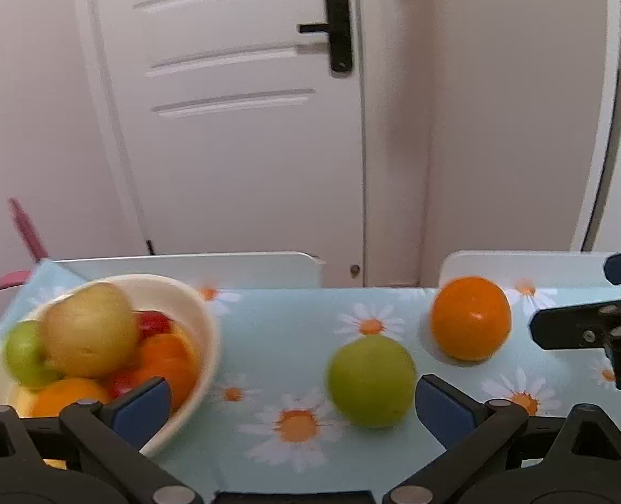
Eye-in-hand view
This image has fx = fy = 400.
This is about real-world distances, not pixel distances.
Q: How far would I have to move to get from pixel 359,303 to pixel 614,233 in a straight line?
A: 0.329 m.
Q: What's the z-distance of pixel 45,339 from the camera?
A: 0.216 m.
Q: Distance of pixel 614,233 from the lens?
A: 0.374 m.
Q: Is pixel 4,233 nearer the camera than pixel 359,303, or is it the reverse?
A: Pixel 359,303.
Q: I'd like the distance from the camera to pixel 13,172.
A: 0.765 m.
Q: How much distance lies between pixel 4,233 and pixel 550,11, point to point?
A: 1.092 m.
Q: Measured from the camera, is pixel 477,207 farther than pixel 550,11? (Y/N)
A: Y.
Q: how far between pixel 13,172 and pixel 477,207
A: 1.044 m.
